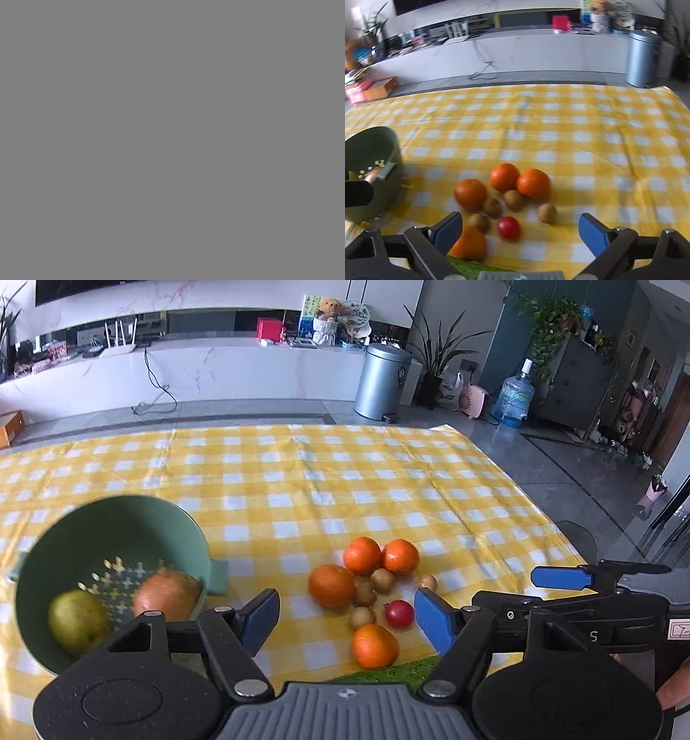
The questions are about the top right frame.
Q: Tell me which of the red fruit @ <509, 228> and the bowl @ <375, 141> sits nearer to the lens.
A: the red fruit
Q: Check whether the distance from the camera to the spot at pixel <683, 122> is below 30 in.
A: yes
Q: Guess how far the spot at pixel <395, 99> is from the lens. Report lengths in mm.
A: 671 mm
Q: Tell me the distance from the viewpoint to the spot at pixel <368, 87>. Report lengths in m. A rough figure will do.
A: 1.86 m
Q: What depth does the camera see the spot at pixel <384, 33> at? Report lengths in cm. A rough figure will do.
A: 185 cm
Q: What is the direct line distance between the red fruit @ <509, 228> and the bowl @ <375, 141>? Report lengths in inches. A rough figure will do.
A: 13 in
